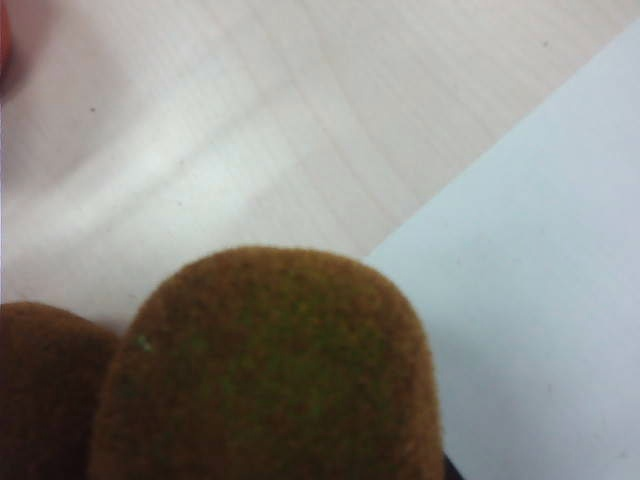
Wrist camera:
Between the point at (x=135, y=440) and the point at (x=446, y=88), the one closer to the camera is the point at (x=135, y=440).
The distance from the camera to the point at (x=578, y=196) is 4.8 inches.
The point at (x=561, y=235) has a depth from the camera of 4.8 inches.
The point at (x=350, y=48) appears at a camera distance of 5.5 inches.
